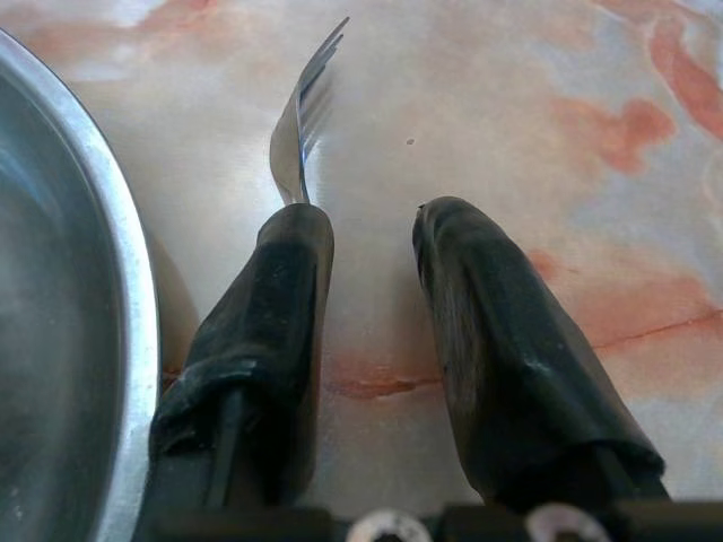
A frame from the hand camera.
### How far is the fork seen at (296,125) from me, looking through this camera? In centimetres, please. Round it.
14 cm

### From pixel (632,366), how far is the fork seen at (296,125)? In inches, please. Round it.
5 in

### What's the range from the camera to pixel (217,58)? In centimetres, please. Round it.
15 cm

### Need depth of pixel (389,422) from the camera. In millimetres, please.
105 mm

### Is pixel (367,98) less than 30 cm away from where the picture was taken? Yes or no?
Yes

